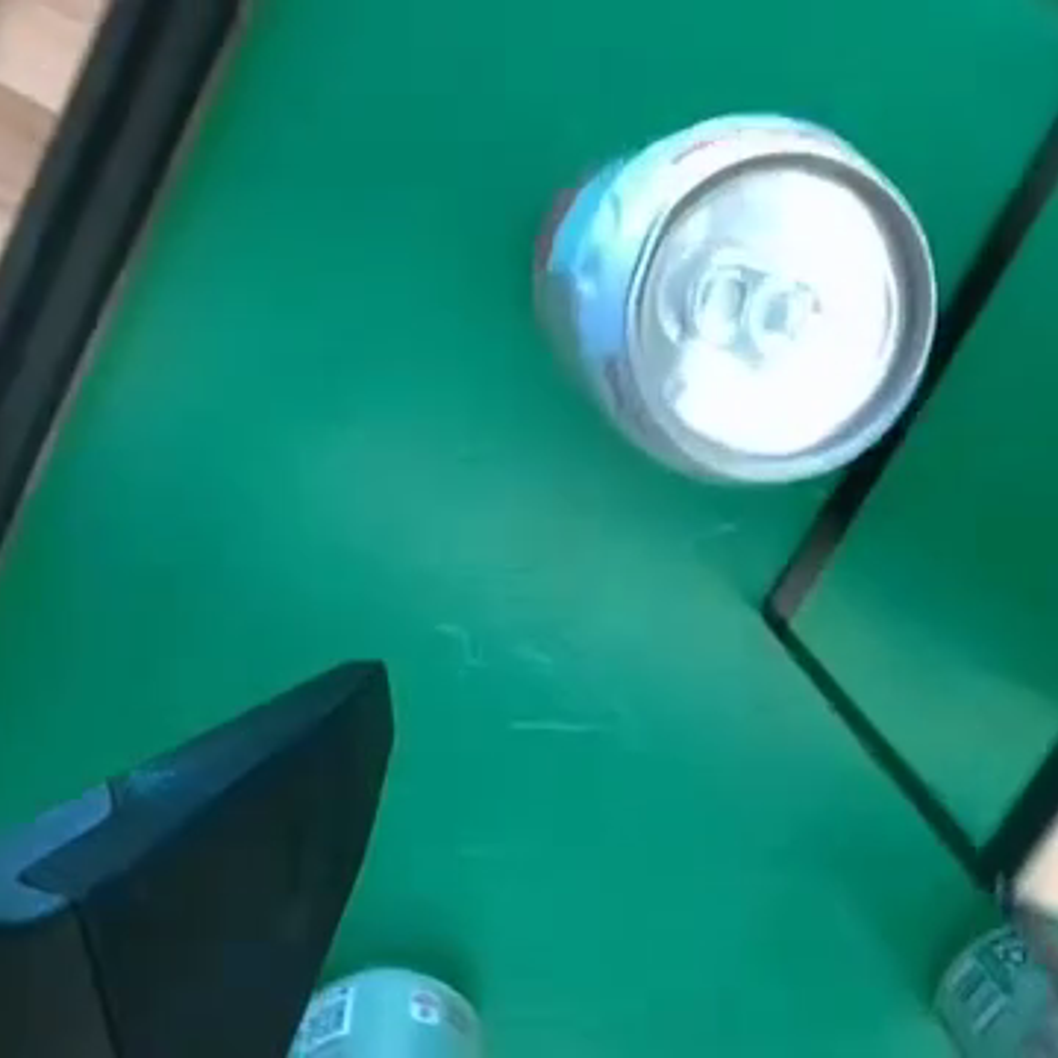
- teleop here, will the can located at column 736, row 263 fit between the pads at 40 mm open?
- Nope
